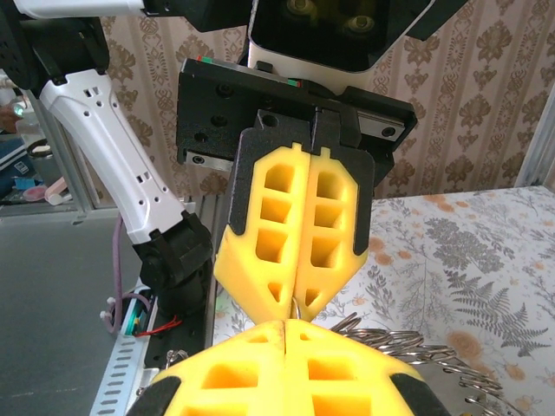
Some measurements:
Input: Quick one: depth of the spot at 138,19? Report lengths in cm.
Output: 56.9 cm.
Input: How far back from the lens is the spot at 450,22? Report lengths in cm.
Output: 61.9 cm.
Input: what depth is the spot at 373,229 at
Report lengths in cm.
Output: 63.8 cm.
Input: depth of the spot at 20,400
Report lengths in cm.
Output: 39.1 cm.
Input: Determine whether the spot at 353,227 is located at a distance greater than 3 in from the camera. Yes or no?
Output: Yes.
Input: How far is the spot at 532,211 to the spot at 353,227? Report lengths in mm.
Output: 726 mm.
